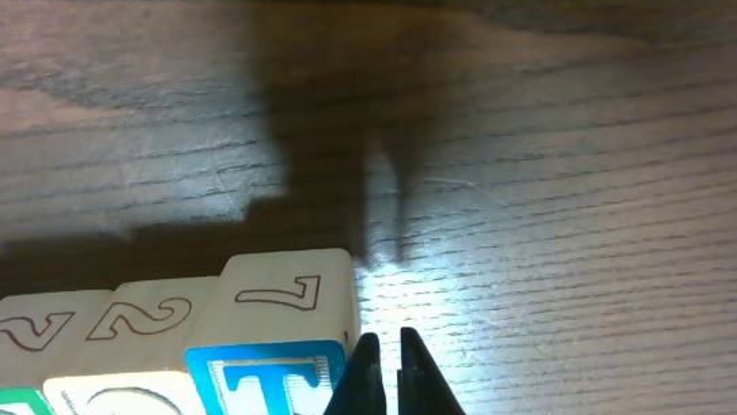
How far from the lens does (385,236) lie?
0.105m

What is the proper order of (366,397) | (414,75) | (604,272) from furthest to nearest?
(604,272), (414,75), (366,397)

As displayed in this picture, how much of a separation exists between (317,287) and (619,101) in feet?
0.244

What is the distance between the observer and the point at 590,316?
116 mm

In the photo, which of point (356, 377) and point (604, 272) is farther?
point (604, 272)

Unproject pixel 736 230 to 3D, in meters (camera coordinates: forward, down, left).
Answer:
(0.104, 0.006, -0.089)

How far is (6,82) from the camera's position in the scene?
89 mm

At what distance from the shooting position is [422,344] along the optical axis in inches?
3.26

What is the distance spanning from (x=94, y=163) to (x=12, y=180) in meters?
0.020

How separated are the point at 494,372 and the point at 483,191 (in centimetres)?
5.8

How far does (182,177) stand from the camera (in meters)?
0.099

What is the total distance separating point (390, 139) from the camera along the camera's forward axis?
0.094 metres

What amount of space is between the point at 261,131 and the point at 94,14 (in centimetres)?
3.7

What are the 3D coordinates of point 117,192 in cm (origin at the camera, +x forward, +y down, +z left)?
(10.0, -0.3, 5.7)

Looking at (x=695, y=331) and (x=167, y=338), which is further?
(x=695, y=331)

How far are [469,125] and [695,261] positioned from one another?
0.070 metres

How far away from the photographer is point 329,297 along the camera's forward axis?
9.3 cm

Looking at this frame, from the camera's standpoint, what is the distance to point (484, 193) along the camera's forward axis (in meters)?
0.100

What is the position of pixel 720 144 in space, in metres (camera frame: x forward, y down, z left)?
(0.094, -0.014, -0.077)

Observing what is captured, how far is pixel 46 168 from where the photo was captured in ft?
0.320

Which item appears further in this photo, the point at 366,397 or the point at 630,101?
the point at 630,101

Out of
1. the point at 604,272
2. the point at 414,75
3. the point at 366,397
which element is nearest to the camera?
the point at 366,397
